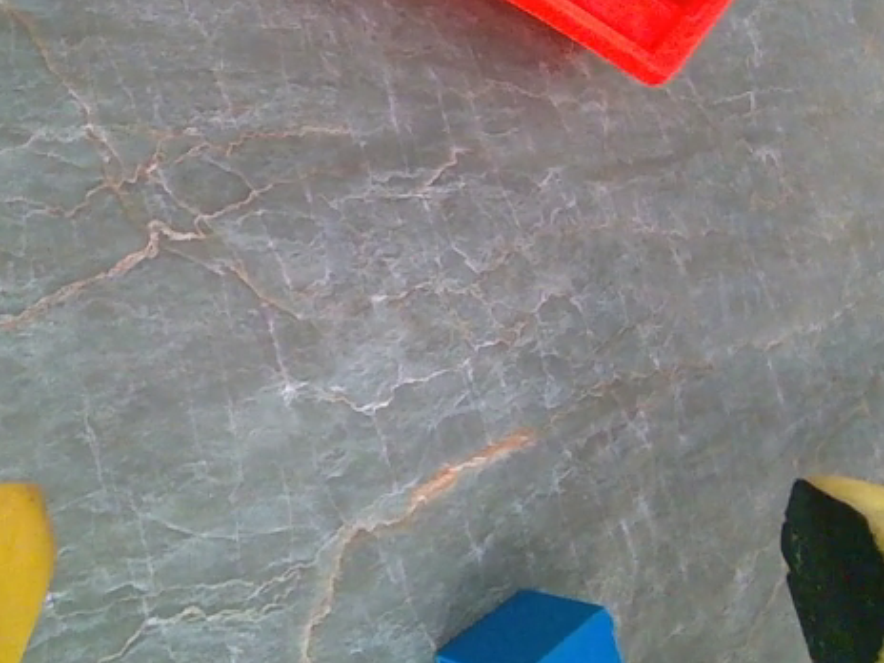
| lateral move to align with the corner blue brick seen at 545,644 | Right by 3.6 centimeters. |
| tool-frame up/down offset to the corner blue brick seen at 545,644 | Down by 11.1 centimeters. |
